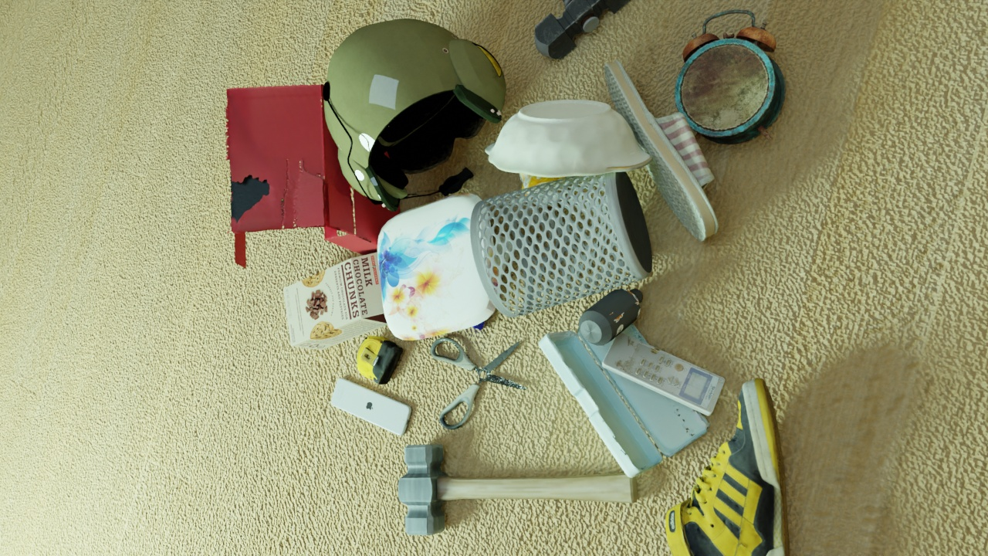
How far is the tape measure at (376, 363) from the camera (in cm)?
105.8
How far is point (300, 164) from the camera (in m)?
0.91
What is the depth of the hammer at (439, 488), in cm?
91.5
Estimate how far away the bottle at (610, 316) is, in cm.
85.8
